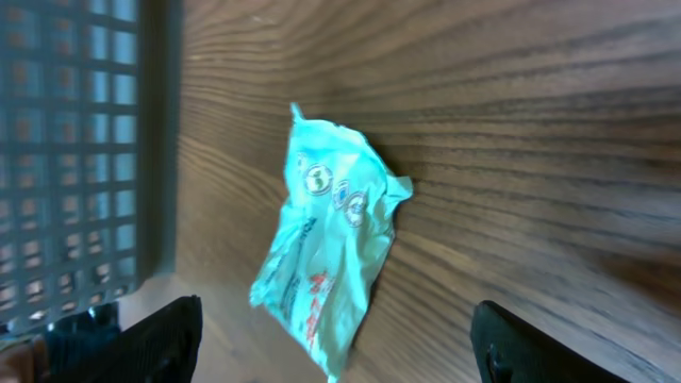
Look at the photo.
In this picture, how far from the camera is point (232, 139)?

Around 27.6 cm.

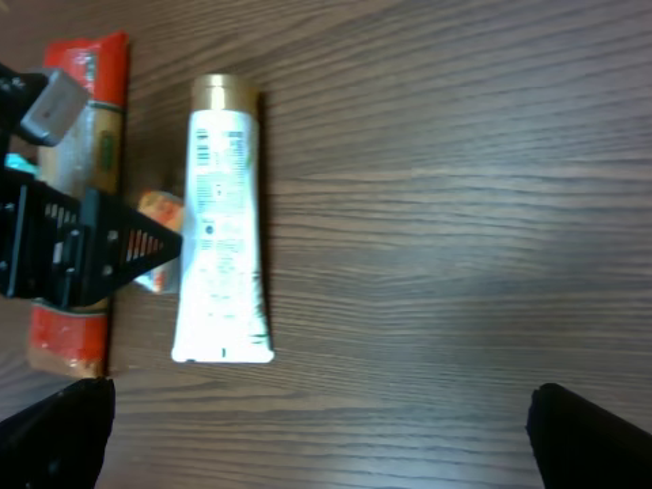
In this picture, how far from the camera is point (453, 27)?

Around 29.2 cm.

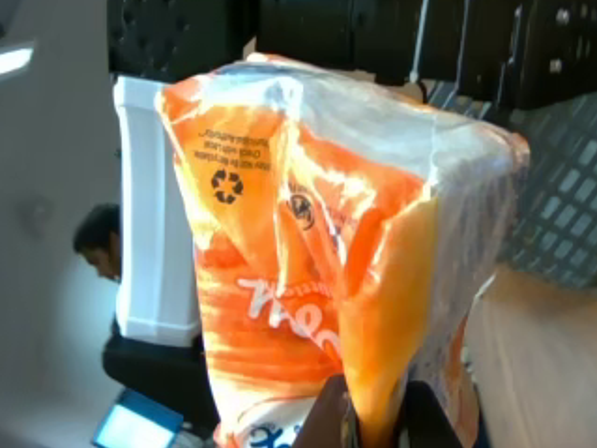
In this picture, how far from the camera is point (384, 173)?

Around 7.0 cm.

